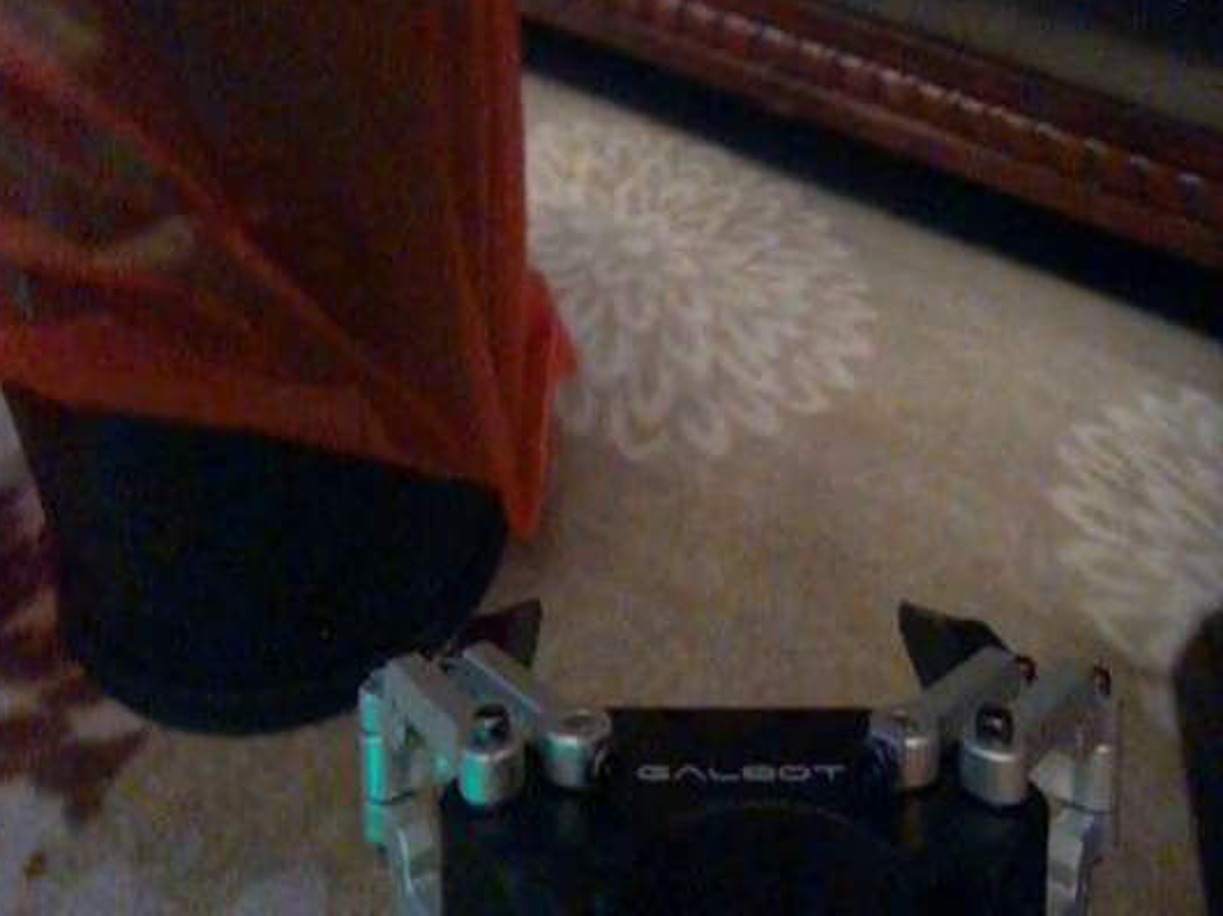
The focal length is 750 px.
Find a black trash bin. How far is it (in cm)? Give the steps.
Location: (241, 571)
Opposite edges: (207, 729), (263, 436)
Size in pixels = √((263 - 207)² + (729 - 436)²) = 298 px
Real size ≈ 12.5 cm
Depth = focal length × real size / size in pixels = 750 × 12.5 / 298 = 31.5 cm
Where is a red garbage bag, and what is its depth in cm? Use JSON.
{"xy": [231, 171], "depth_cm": 24.3}
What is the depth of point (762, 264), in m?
0.715
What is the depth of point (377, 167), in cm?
26.4
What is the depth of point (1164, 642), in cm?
46.8
